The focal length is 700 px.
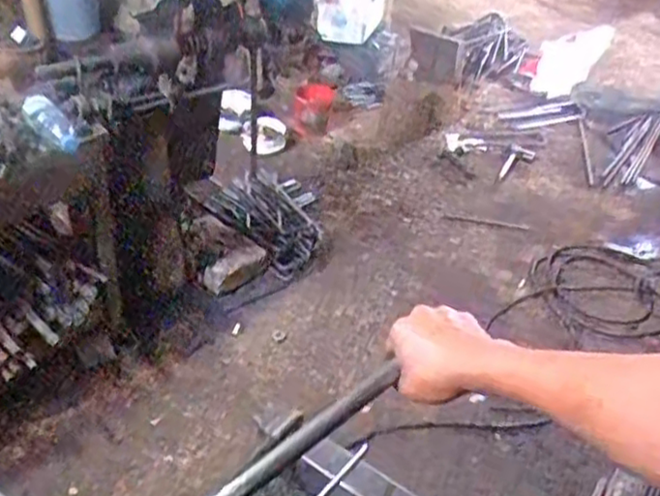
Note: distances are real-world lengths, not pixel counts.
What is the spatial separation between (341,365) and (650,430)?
4.810ft

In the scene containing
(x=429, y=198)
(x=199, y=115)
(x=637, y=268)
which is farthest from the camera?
(x=429, y=198)

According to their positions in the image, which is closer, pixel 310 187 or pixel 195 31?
pixel 195 31

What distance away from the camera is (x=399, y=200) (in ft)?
8.273

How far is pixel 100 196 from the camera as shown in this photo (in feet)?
5.421

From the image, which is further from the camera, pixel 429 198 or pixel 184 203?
pixel 429 198

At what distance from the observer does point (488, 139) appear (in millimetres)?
2760

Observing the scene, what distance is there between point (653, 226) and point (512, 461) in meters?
1.153

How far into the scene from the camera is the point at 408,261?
216.6 cm

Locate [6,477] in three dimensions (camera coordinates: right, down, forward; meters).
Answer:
(-0.685, 0.484, 1.472)

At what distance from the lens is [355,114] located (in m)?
2.925

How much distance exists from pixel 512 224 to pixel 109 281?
4.528 feet

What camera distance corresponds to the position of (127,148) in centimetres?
167.8

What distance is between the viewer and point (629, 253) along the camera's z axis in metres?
2.237

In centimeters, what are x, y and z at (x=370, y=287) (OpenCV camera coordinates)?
(12.0, 11.7, 208.4)

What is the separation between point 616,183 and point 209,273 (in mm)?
1527

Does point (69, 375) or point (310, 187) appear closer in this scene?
point (69, 375)

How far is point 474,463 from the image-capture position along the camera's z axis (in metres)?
1.622

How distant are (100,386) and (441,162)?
149.0 cm

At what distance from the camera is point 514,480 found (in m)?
1.614

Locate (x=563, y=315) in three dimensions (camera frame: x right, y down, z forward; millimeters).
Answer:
(675, 194, 2010)

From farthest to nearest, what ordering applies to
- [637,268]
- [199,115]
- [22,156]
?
[637,268], [199,115], [22,156]

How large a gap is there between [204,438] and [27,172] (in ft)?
2.356
